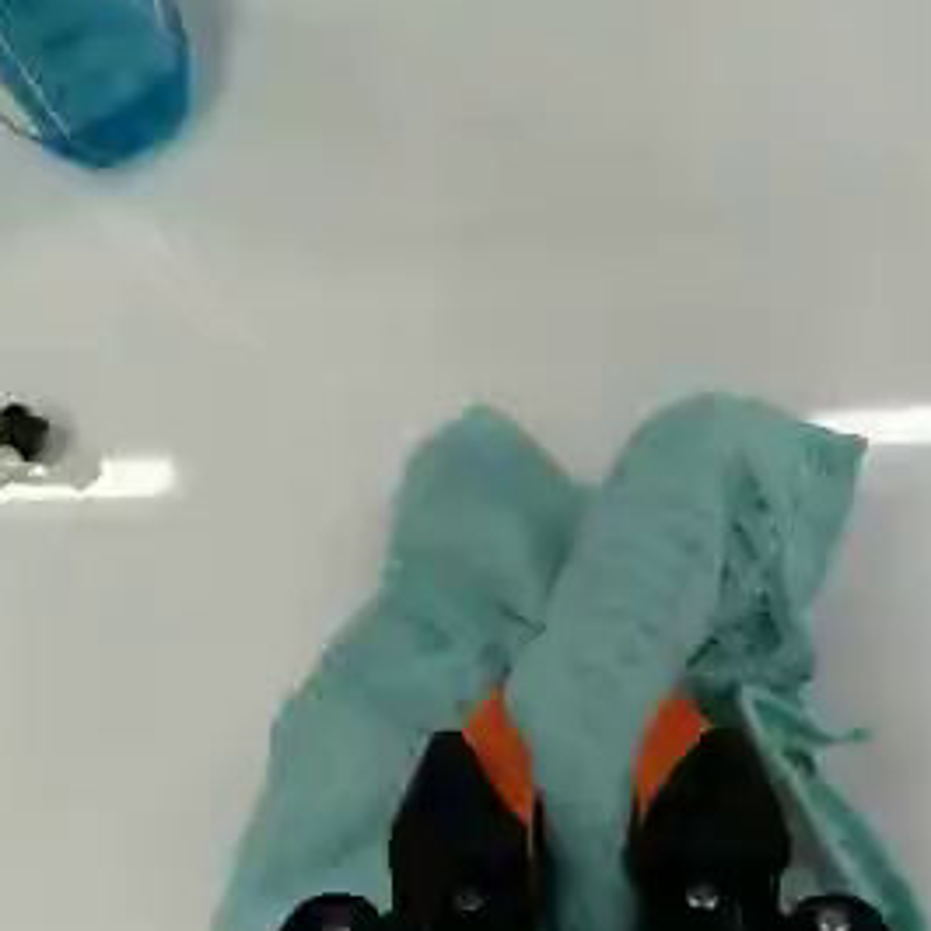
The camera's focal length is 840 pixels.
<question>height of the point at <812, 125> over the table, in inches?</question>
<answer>0</answer>
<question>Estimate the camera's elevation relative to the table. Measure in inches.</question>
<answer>10</answer>
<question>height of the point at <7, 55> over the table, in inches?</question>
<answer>2</answer>
